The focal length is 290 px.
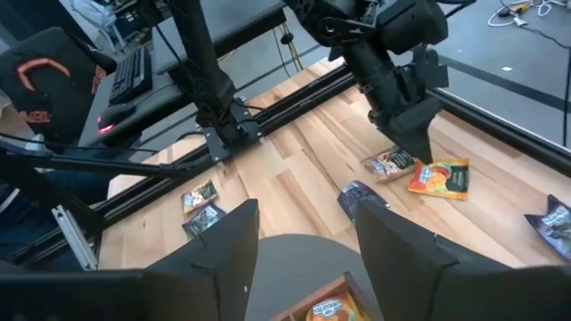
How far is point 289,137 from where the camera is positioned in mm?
626

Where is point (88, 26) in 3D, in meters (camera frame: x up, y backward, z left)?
(1.590, -3.344, 2.266)

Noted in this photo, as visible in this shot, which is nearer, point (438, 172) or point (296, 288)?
point (296, 288)

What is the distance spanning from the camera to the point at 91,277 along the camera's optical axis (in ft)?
0.112

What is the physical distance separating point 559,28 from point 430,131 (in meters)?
2.123

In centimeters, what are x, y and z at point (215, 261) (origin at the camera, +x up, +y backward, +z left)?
(-2.1, -6.1, 1.4)

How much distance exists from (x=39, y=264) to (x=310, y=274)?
2.040ft

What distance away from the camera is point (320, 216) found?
463mm

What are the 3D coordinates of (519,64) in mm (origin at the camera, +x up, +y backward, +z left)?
(587, -1719, -1424)

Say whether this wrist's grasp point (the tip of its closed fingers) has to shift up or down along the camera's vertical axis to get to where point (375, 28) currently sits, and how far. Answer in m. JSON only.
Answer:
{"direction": "up", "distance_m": 0.187}

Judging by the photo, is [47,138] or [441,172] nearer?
[441,172]

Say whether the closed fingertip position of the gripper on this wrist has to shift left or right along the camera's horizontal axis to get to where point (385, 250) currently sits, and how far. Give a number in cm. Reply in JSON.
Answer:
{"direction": "right", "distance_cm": 1.9}

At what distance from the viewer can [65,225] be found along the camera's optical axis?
1.865ft

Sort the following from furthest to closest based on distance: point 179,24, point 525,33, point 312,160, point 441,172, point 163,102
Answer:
point 525,33, point 163,102, point 312,160, point 179,24, point 441,172

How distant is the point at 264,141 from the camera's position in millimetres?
651

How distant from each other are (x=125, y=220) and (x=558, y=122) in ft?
6.072

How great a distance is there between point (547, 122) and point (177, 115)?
5.557 ft

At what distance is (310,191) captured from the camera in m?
0.504

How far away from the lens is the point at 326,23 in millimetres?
367

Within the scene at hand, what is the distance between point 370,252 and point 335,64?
71.1 centimetres

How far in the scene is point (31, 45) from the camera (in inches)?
64.15

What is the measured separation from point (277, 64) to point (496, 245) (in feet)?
8.545

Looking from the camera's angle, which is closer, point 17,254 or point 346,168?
point 346,168

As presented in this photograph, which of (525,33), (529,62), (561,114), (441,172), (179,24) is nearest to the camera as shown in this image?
(441,172)

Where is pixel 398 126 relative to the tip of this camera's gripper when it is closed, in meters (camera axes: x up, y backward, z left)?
(0.063, -0.249, -0.133)

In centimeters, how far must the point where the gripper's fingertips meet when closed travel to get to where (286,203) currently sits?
40.0

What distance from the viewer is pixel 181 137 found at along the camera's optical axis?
0.789m
